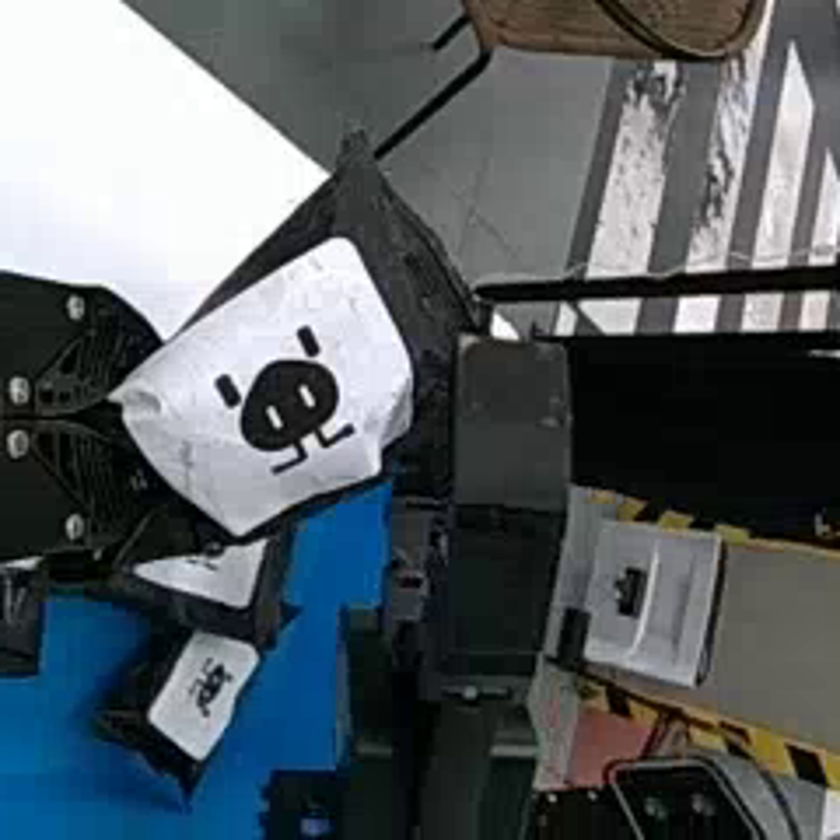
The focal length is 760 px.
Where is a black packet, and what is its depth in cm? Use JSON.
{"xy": [166, 712], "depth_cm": 39.9}
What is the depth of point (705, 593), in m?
2.214
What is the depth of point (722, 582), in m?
2.263
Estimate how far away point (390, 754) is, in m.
0.210
